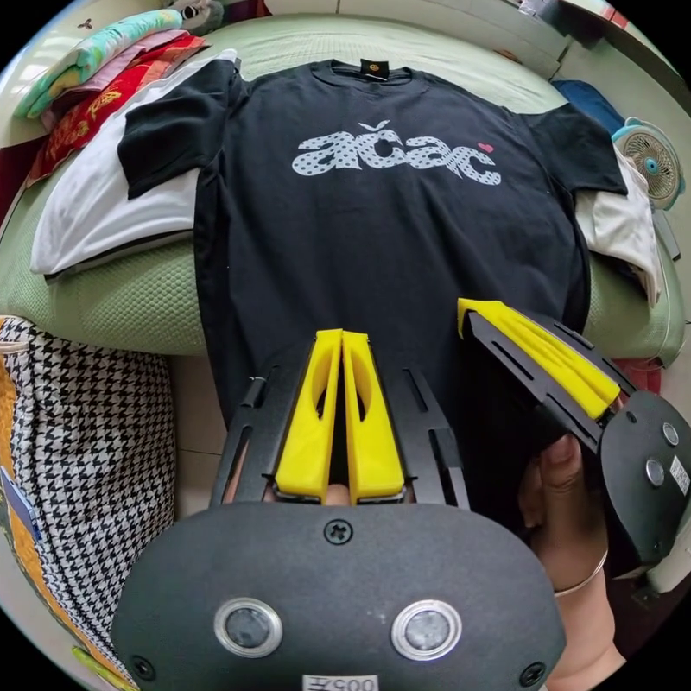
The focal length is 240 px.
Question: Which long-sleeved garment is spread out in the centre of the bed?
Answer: The garment there is short-sleeved, a T-shirt.

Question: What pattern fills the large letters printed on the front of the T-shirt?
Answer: Polka dots

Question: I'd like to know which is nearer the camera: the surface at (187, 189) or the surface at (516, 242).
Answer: surface at (187, 189)

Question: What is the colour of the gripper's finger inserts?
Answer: Yellow

